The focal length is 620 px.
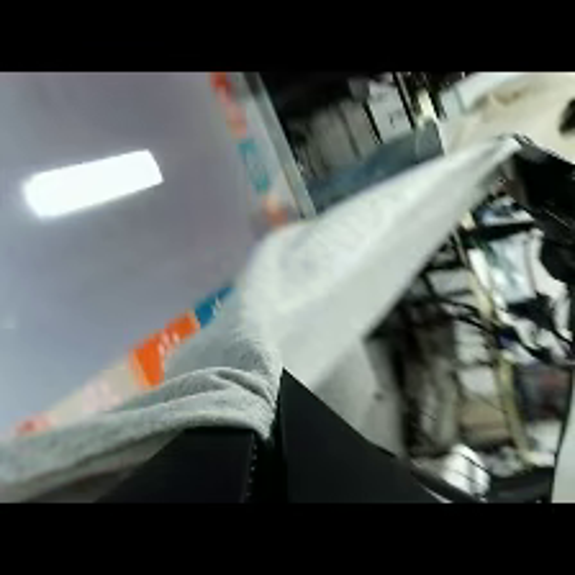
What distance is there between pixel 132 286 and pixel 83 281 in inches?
3.11

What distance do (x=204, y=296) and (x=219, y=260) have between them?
3.32 inches

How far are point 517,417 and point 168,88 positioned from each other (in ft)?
8.814

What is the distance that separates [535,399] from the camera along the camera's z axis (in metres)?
3.119

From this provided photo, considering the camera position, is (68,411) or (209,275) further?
(209,275)

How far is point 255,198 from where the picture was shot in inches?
43.50

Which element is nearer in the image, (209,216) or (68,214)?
(68,214)

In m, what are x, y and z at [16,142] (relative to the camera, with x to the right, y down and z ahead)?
(-0.267, -0.165, 0.655)

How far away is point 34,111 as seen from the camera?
2.263ft

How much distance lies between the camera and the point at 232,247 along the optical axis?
99.2 cm

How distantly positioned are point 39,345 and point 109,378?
0.315ft

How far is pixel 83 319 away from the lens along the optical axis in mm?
672

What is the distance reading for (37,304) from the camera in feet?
2.041

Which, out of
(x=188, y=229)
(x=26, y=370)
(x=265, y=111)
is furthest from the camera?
(x=265, y=111)

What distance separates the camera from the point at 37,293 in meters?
0.626

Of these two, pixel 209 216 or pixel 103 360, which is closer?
pixel 103 360

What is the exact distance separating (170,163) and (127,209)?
0.476ft

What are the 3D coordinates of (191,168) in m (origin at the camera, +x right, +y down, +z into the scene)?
(-0.118, -0.198, 0.945)

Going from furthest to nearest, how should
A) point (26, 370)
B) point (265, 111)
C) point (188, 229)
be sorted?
point (265, 111) > point (188, 229) > point (26, 370)

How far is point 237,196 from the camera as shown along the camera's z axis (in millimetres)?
1051

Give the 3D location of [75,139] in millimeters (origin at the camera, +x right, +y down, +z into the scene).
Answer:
(-229, -188, 736)

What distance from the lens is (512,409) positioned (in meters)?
3.010

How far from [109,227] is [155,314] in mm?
122
